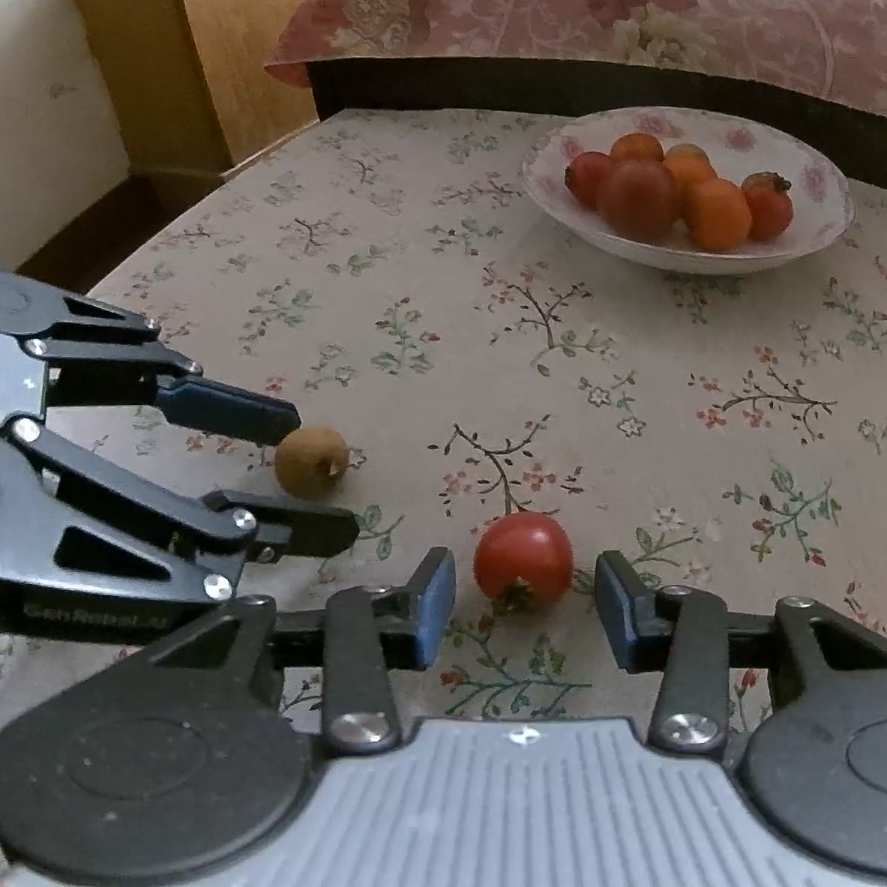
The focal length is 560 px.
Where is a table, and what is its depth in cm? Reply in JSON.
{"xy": [819, 400], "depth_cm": 20.2}
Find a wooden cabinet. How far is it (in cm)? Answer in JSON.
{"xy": [174, 48], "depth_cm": 58.0}
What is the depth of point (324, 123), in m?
0.440
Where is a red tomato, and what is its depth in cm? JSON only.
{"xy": [522, 555], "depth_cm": 13.5}
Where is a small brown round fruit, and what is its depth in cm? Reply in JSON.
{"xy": [310, 458], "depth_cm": 18.1}
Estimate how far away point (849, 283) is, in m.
0.244
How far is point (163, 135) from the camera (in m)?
0.764
